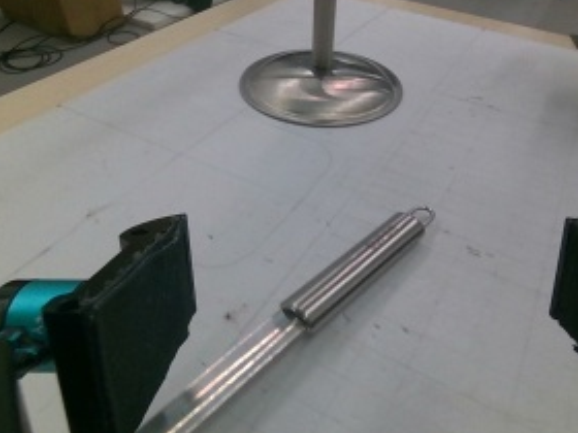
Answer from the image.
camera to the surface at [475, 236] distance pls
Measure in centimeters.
27.0 centimeters
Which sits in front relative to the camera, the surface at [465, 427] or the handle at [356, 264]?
The surface at [465, 427]
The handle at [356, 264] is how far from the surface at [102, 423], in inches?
7.1 inches
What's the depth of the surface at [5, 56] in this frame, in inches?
74.5 inches
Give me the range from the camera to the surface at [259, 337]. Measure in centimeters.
22.0 centimeters
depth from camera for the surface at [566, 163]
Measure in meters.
0.326 meters
